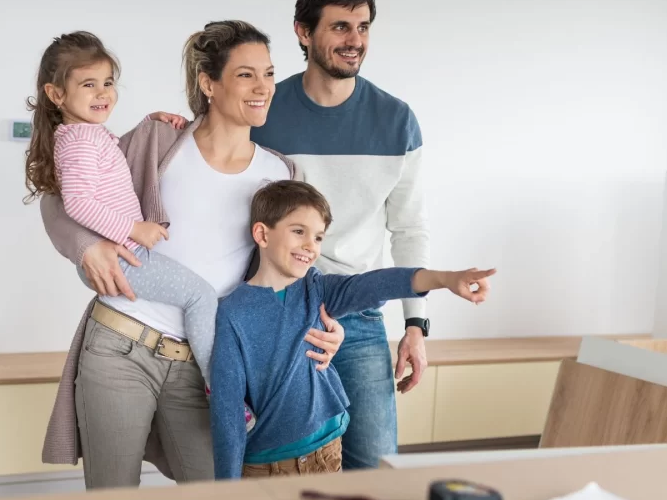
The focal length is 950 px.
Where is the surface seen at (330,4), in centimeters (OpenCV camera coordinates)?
(-1, -60, 231)

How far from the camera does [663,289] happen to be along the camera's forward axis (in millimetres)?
4215

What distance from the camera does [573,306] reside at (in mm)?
4509

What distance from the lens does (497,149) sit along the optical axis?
4234 mm

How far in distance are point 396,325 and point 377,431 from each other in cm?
178

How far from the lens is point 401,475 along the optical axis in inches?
47.4

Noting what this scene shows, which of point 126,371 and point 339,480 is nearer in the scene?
point 339,480

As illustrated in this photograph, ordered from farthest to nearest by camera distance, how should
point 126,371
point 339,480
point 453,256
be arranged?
point 453,256 > point 126,371 > point 339,480

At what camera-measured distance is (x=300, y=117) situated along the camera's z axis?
2.34 m

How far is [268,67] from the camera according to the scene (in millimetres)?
2128

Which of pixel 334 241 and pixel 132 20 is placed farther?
pixel 132 20

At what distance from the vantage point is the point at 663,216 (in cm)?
421

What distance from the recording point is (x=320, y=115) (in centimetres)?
233

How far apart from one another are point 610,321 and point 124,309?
3.13 meters

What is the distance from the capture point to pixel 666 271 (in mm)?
4203

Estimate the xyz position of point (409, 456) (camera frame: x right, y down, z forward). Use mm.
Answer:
(107, 292, 1341)

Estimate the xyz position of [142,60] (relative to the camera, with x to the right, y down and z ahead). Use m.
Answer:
(-0.73, -0.72, 3.58)

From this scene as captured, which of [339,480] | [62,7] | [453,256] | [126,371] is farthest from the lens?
[453,256]

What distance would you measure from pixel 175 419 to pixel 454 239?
2.30 m

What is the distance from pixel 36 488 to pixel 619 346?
2.20 metres

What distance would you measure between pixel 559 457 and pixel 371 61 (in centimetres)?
284

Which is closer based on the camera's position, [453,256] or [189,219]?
[189,219]

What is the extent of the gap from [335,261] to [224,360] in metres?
0.47
